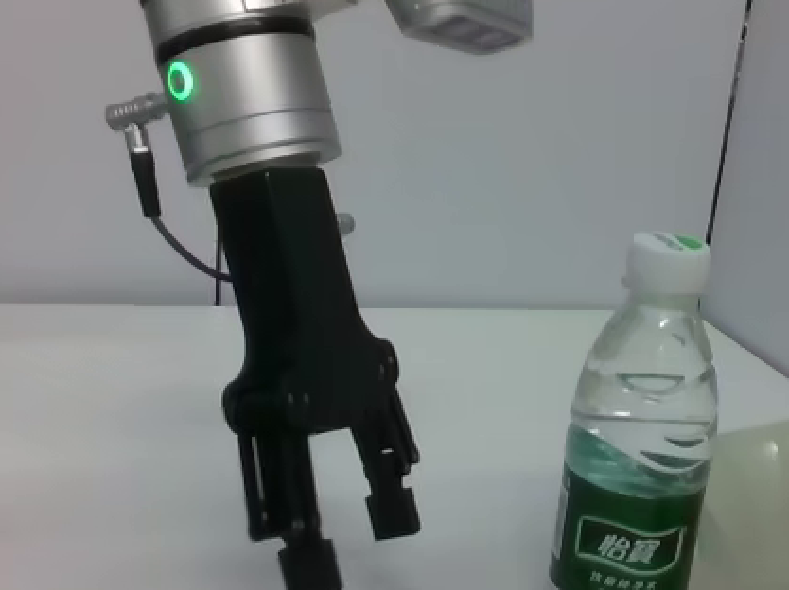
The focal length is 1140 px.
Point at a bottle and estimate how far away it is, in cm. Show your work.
Position in the image: (638, 443)
Endpoints: (566, 439), (708, 462)
Apparent size = sqrt((708 - 566)**2 + (462 - 439)**2) = 144 px
Real size ~ 5.7 cm
Depth = focal length * real size / apparent size = 1140 * 5.7 / 144 = 45.1 cm
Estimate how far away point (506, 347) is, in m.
0.85
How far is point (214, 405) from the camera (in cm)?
68.5
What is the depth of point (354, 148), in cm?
86.2
